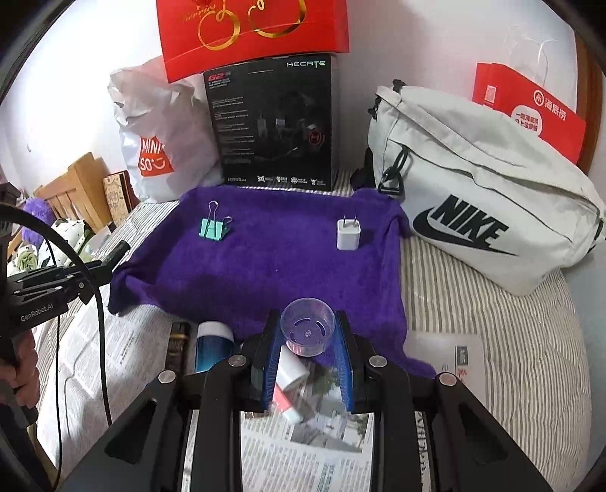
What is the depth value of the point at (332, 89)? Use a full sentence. From the look of it, the point at (332, 89) is 10.5in from the camera.
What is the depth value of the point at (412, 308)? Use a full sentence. From the look of it, the point at (412, 308) is 9.0in from the camera.
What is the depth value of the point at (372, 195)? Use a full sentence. From the look of it, the point at (372, 195) is 12.0in from the camera.
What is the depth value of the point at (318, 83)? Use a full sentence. From the look of it, the point at (318, 83) is 10.2in from the camera.
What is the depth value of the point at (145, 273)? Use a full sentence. From the look of it, the point at (145, 273) is 10.3in from the camera.
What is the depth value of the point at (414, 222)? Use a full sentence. From the look of it, the point at (414, 222) is 11.0in from the camera.
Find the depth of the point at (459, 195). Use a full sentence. Measured from the camera, the point at (459, 195) is 8.4in away.
